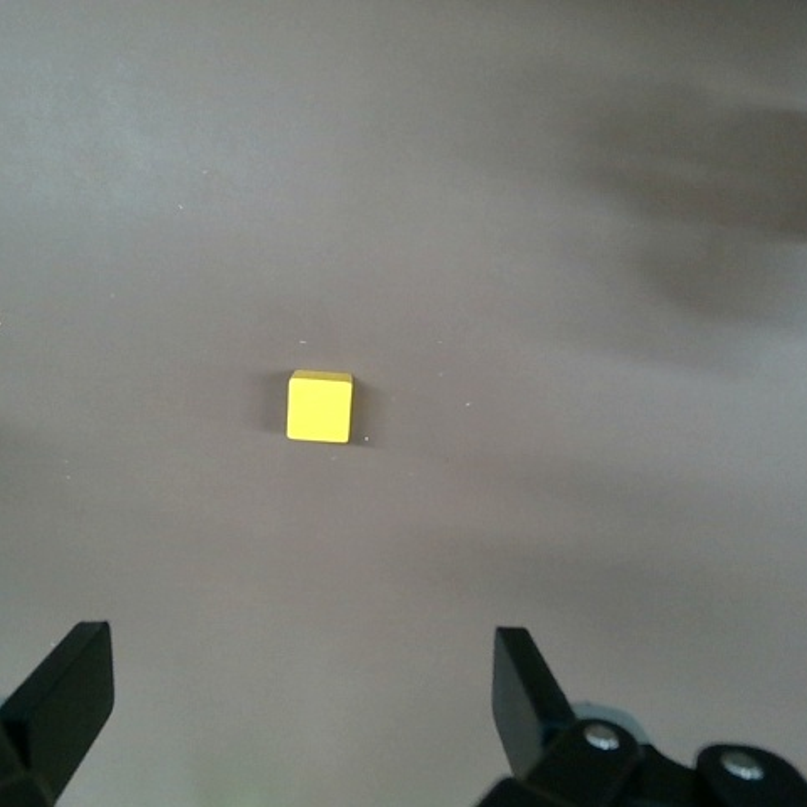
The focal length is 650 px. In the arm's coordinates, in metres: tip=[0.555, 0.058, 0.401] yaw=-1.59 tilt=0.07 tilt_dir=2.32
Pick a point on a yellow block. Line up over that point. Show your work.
Yellow block: at (320, 395)
Spot straight below the gripper: (357, 398)
Error right in the image ≈ -0.028 m
Error up in the image ≈ 0.010 m
Image right, in the arm's axes = (cos(yaw), sin(yaw)) = (cos(-1.59), sin(-1.59)) = (-0.019, -1.000)
Image up, in the arm's axes = (-sin(yaw), cos(yaw)) = (1.000, -0.019)
Move = error right · image right + error up · image up = -0.028 · (-0.019, -1.000) + 0.010 · (1.000, -0.019) = (0.011, 0.028) m
Goal = tip + move = (0.555, 0.058) + (0.011, 0.028) = (0.566, 0.086) m
Length of the move = √(0.011² + 0.028²) = 0.030 m
Lined up before moving (within 0.02 m)? 0.030 ≥ 0.02, so no
